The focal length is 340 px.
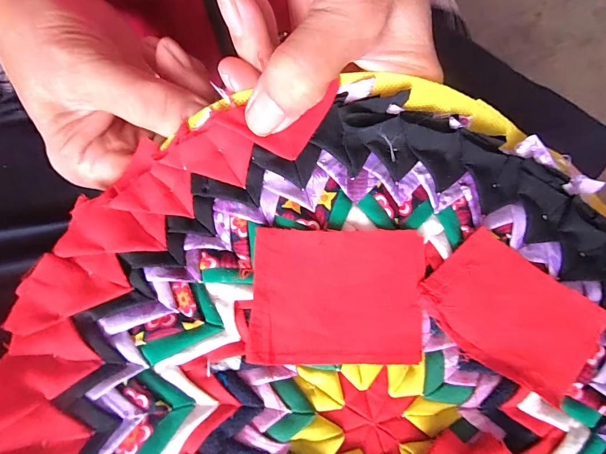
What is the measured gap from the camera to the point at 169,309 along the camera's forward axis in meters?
0.15

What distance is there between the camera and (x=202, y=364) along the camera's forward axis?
0.14 meters

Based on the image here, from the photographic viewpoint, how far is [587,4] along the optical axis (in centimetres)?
122.7

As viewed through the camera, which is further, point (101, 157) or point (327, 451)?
point (101, 157)

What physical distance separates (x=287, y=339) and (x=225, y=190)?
0.07 m

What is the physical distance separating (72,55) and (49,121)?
3.3 cm

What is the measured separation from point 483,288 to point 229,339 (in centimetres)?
10.9

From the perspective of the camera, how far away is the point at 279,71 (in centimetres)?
12.2

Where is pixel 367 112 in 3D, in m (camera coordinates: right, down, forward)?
(0.028, -0.049, 0.145)

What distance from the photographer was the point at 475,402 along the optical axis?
138mm

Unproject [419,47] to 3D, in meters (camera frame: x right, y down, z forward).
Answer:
(0.050, -0.076, 0.145)

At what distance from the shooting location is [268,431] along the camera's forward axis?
0.14m

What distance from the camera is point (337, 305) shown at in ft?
0.47

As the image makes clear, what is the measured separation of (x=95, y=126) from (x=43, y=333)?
3.58 inches

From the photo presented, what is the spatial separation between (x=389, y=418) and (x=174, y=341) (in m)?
0.10

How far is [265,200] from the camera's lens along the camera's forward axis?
150 mm

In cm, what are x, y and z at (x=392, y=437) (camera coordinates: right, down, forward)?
(3.7, 8.6, 13.9)

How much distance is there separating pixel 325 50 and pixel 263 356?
0.387 feet

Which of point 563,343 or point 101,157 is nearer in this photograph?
point 563,343

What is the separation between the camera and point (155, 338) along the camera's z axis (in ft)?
0.47
